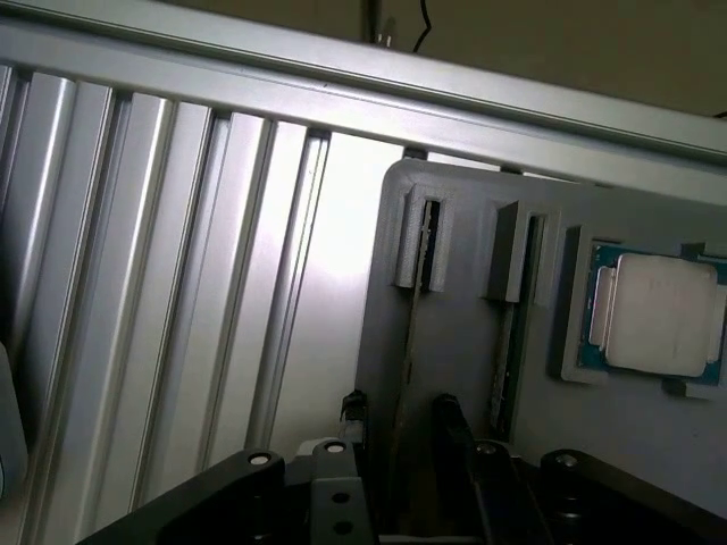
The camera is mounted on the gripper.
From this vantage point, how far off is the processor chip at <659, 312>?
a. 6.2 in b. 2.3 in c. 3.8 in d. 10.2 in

a

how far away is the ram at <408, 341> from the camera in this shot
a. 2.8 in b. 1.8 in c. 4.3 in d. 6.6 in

d

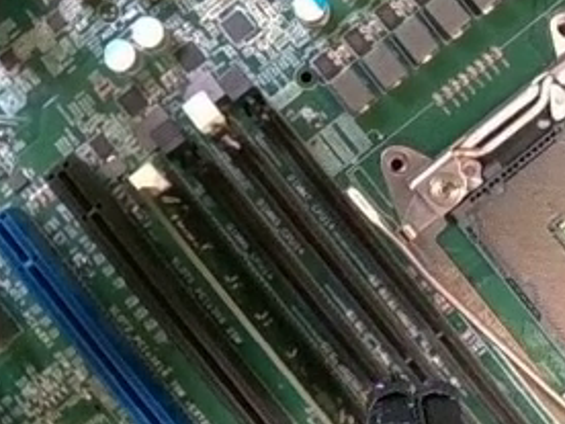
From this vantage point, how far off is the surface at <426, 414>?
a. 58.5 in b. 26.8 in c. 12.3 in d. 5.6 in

d

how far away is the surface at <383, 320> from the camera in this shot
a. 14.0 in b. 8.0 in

b

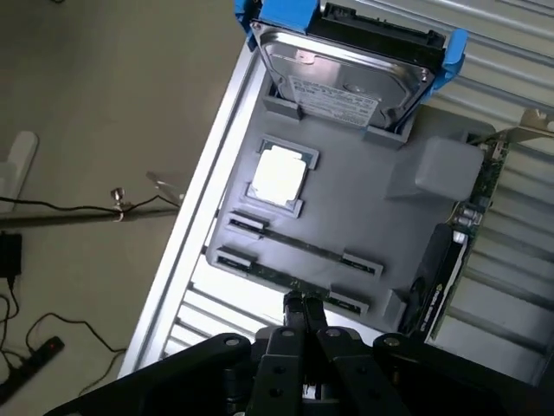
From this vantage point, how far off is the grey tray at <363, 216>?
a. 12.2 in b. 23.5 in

a

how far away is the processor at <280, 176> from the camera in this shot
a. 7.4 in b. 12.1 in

b

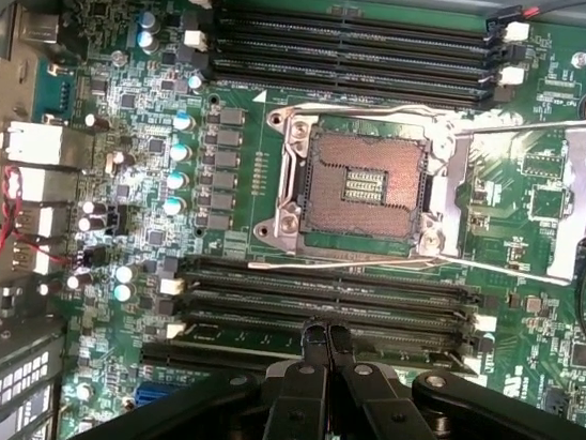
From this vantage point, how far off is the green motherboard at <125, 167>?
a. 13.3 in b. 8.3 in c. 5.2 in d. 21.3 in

b

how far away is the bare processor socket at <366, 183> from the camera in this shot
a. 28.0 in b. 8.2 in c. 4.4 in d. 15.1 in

b

